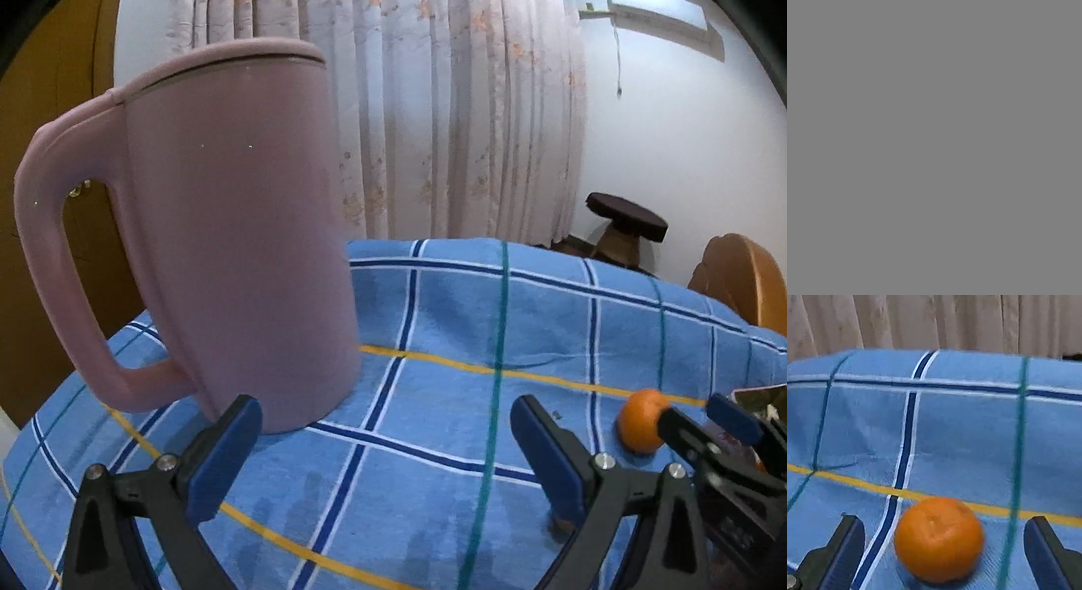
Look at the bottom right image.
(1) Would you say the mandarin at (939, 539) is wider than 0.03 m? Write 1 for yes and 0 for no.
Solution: 1
